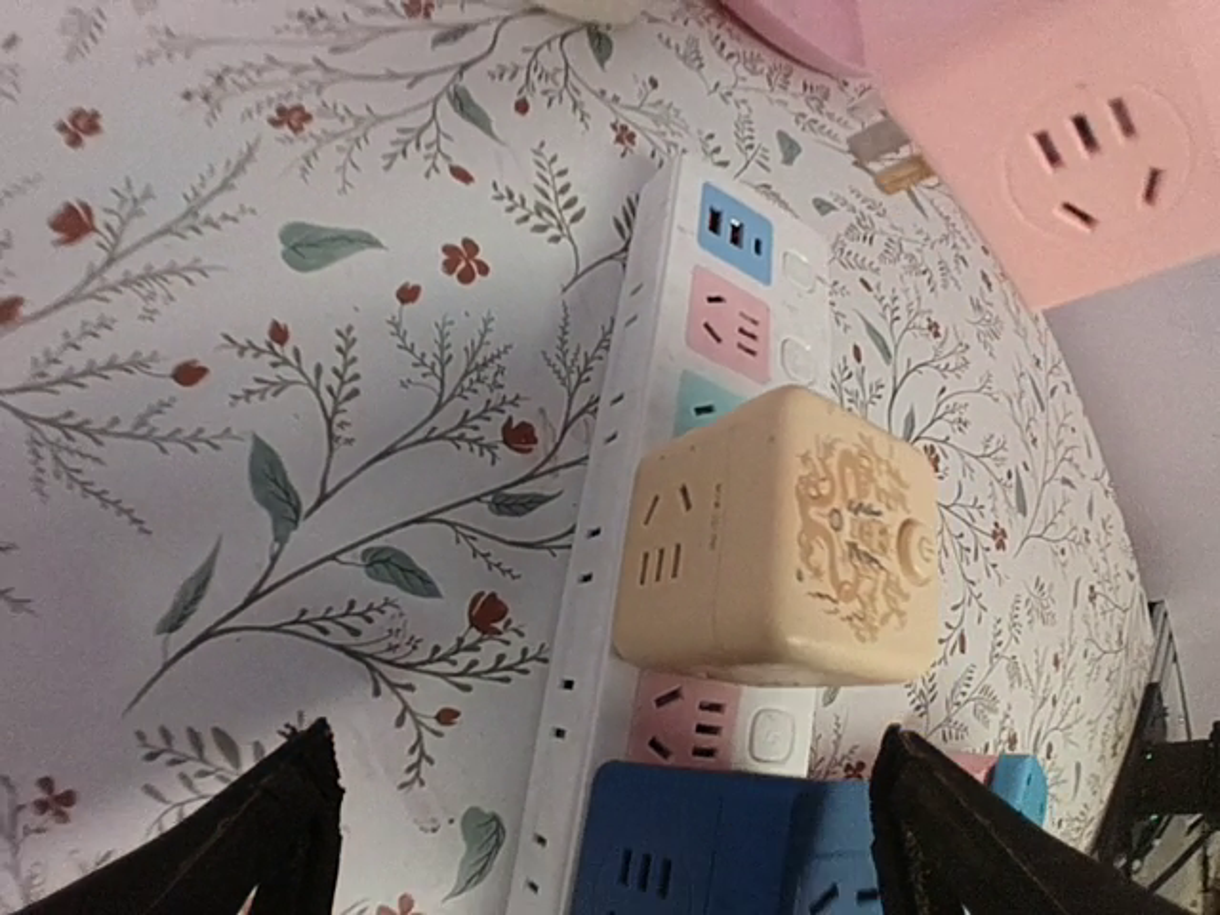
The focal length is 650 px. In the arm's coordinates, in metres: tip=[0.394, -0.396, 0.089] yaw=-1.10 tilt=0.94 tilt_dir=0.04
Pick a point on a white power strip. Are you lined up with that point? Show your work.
White power strip: at (727, 304)
Spot straight below the gripper: (462, 740)
Error right in the image ≈ 0.070 m
Error up in the image ≈ 0.135 m
Image right, in the arm's axes = (cos(yaw), sin(yaw)) = (cos(-1.10), sin(-1.10)) = (0.454, -0.891)
Image up, in the arm's axes = (-sin(yaw), cos(yaw)) = (0.891, 0.454)
Move = error right · image right + error up · image up = 0.070 · (0.454, -0.891) + 0.135 · (0.891, 0.454) = (0.152, -0.001) m
New position = tip + move = (0.394, -0.396) + (0.152, -0.001) = (0.546, -0.397) m
Distance to move = √(0.152² + (-0.001)²) = 0.152 m
Lined up (within 0.02 m)? 0.152 ≥ 0.02, so no
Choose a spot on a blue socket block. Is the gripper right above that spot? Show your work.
Blue socket block: at (734, 233)
Spot straight below the gripper: (462, 740)
Error right in the image ≈ 0.077 m
Error up in the image ≈ 0.169 m
Image right, in the arm's axes = (cos(yaw), sin(yaw)) = (cos(-1.10), sin(-1.10)) = (0.454, -0.891)
Image up, in the arm's axes = (-sin(yaw), cos(yaw)) = (0.891, 0.454)
Move = error right · image right + error up · image up = 0.077 · (0.454, -0.891) + 0.169 · (0.891, 0.454) = (0.186, 0.008) m
New position = tip + move = (0.394, -0.396) + (0.186, 0.008) = (0.580, -0.388) m
Distance to move = √(0.186² + 0.008²) = 0.186 m
Lined up (within 0.02 m)? 0.186 ≥ 0.02, so no
